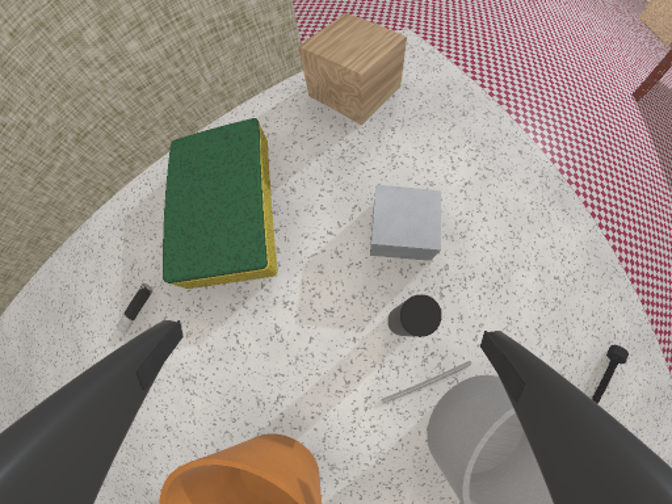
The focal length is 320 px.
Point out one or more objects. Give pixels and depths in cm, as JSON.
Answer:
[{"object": "battery", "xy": [134, 307], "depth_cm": 20.8}, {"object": "cup", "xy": [246, 487], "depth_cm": 17.3}, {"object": "block", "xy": [406, 223], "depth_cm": 18.9}, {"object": "cube", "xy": [353, 66], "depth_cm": 18.9}, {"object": "sponge", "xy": [218, 208], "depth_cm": 19.7}, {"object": "mug", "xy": [500, 457], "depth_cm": 16.7}]

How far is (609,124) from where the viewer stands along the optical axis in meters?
0.980

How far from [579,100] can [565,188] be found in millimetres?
1372

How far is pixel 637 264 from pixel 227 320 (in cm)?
137.9

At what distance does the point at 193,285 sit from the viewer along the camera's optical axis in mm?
207

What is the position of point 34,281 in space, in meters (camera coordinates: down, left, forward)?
(0.033, 0.332, 0.233)

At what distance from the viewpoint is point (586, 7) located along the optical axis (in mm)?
1245

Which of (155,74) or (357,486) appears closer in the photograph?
(357,486)

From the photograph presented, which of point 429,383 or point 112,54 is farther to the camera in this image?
point 112,54

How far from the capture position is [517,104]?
3.346 feet

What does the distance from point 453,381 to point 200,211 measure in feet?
0.671

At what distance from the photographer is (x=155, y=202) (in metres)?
0.240

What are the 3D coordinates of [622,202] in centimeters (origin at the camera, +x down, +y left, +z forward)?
(-19.8, -115.2, 88.5)

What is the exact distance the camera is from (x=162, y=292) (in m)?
0.219

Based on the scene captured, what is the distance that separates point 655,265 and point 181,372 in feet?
5.041

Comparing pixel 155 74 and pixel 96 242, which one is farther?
pixel 155 74

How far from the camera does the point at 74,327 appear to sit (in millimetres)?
217

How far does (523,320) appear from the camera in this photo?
194mm
